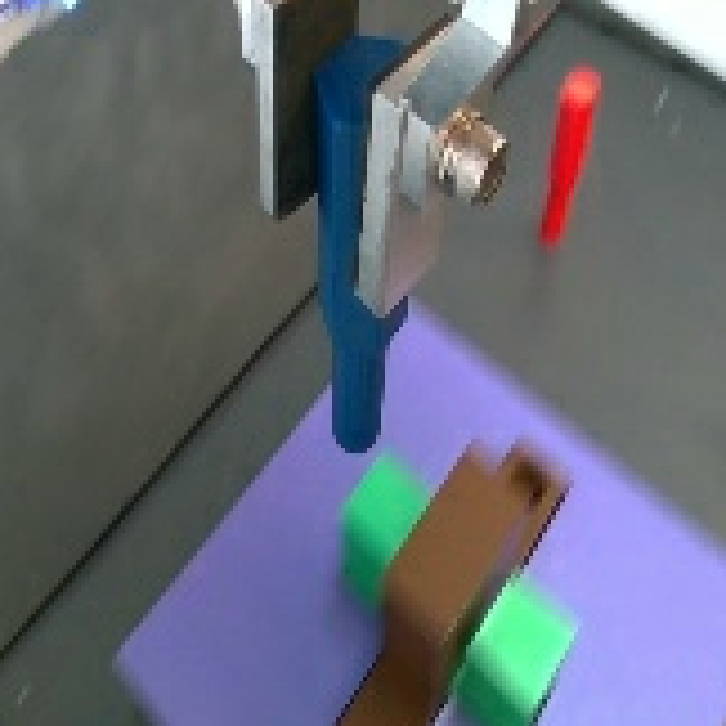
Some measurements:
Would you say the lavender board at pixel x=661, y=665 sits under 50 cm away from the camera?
yes
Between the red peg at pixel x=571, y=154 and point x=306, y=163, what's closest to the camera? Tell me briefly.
It's point x=306, y=163.
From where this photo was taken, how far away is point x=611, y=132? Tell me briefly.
Point x=611, y=132 sits about 59.8 cm away.
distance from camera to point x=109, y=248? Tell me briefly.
Maybe 42.5 cm.
